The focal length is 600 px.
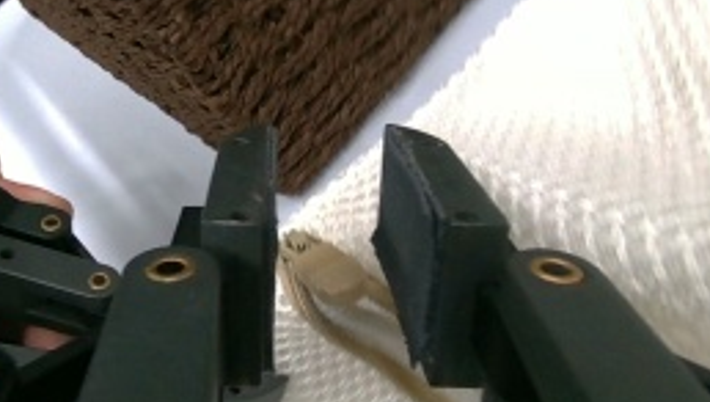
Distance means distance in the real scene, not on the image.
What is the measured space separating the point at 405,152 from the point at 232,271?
32mm

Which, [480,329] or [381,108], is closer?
[480,329]

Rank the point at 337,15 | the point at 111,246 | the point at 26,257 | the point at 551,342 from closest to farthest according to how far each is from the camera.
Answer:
the point at 551,342 → the point at 26,257 → the point at 337,15 → the point at 111,246

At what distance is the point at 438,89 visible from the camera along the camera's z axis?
21.6cm

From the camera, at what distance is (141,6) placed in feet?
0.430

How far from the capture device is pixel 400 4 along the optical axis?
0.650 feet

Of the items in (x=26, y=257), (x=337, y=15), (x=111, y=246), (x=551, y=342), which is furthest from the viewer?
(x=111, y=246)

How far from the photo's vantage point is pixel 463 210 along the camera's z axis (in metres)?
0.074

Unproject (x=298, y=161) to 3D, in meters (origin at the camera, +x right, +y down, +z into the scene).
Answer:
(-0.019, -0.014, 0.201)

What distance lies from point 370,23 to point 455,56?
0.045m

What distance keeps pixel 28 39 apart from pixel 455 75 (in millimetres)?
250

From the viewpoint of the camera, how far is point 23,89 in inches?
11.71

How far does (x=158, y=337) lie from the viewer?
2.25 inches

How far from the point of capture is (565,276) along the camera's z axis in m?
0.071

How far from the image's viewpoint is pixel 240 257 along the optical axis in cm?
7.2

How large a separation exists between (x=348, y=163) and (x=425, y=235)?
141 mm

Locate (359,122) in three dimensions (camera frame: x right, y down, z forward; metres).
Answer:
(0.001, -0.028, 0.215)

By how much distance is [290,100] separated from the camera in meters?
0.184

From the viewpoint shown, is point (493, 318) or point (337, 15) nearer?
point (493, 318)

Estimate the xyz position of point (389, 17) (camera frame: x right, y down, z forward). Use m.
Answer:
(0.011, -0.061, 0.197)

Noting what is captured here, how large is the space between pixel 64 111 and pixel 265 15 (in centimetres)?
16.7

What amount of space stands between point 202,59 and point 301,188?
7.4 cm
